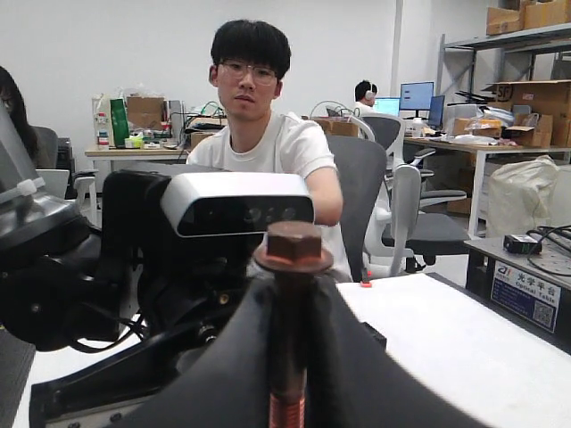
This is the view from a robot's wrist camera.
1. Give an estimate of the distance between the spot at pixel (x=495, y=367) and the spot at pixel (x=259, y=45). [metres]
That's roughly 0.649 m.
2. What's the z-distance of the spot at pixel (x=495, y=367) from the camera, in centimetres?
It's 49.5 cm away.
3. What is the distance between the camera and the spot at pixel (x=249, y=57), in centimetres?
Around 82.9 cm.
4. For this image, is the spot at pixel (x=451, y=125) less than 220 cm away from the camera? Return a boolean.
false
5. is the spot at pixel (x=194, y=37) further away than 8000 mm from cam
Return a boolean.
false
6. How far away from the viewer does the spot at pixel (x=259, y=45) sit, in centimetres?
I'd say 82.1 cm.
